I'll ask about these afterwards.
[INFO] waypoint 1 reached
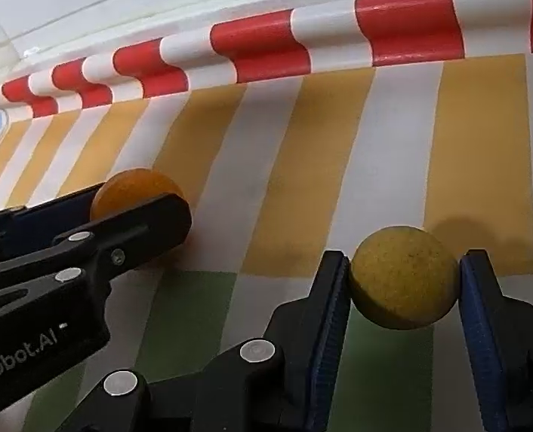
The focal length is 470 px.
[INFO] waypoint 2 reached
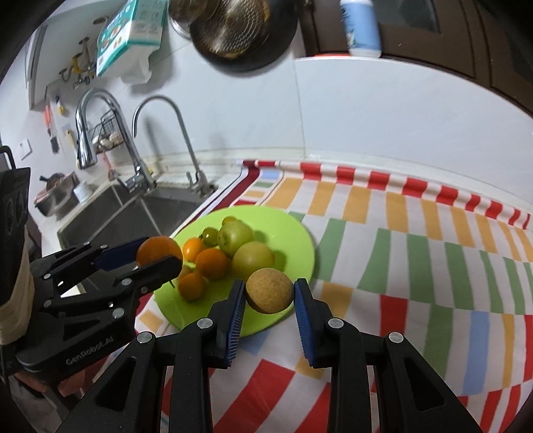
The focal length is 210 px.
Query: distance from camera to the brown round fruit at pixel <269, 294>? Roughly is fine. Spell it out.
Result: One hundred nine millimetres.
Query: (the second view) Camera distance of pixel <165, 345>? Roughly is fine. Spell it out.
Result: Sixty-two millimetres.
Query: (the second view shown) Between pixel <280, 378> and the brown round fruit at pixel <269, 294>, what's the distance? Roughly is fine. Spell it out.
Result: One hundred fifteen millimetres.
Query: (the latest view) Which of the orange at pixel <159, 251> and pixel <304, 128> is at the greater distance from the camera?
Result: Pixel <304, 128>.
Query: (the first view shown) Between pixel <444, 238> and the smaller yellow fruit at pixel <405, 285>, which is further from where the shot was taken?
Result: Pixel <444, 238>.
